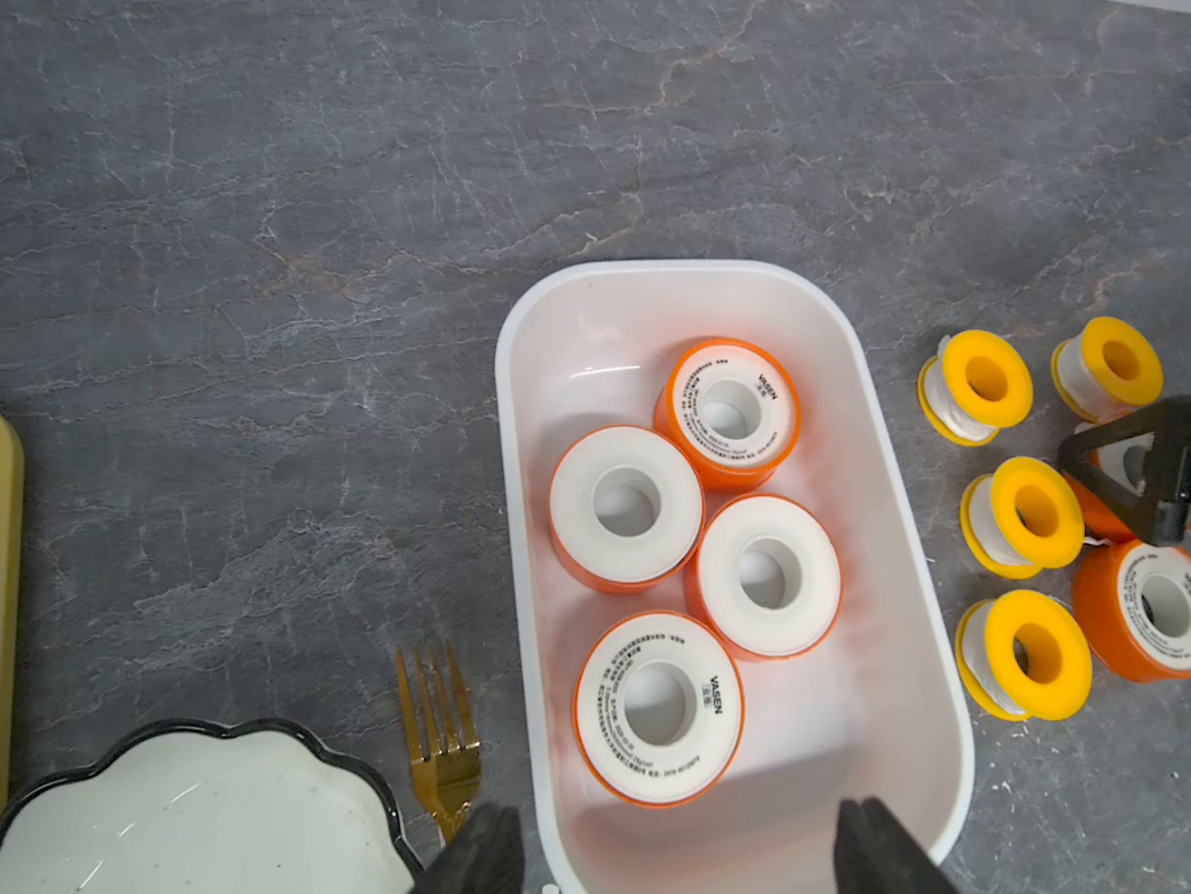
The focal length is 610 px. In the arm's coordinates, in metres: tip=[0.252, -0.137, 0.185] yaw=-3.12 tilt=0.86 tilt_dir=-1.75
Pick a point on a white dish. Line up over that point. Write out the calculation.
White dish: at (703, 877)
Where the gripper would land: (585, 769)
Offset right in the image ≈ 0.048 m
Offset up in the image ≈ -0.037 m
Image right, in the arm's axes = (cos(yaw), sin(yaw)) = (cos(-3.12), sin(-3.12)) = (-1.000, -0.022)
Image up, in the arm's axes = (-sin(yaw), cos(yaw)) = (0.022, -1.000)
Move = offset right × image right + offset up × image up = 0.048 × (-1.000, -0.022) + (-0.037) × (0.022, -1.000) = (-0.049, 0.036) m
New position = tip + move = (0.252, -0.137) + (-0.049, 0.036) = (0.203, -0.101) m
Distance to move = √((-0.049)² + 0.036²) = 0.061 m
Lined up before moving (within 0.02 m)? 0.061 ≥ 0.02, so no
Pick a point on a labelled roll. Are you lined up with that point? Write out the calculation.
Labelled roll: at (661, 685)
Where the gripper would land: (585, 769)
Offset right in the image ≈ 0.031 m
Offset up in the image ≈ 0.029 m
Image right, in the arm's axes = (cos(yaw), sin(yaw)) = (cos(-3.12), sin(-3.12)) = (-1.000, -0.022)
Image up, in the arm's axes = (-sin(yaw), cos(yaw)) = (0.022, -1.000)
Move = offset right × image right + offset up × image up = 0.031 × (-1.000, -0.022) + 0.029 × (0.022, -1.000) = (-0.030, -0.030) m
New position = tip + move = (0.252, -0.137) + (-0.030, -0.030) = (0.222, -0.167) m
Distance to move = √((-0.030)² + (-0.030)²) = 0.042 m
Lined up (within 0.02 m)? 0.042 ≥ 0.02, so no
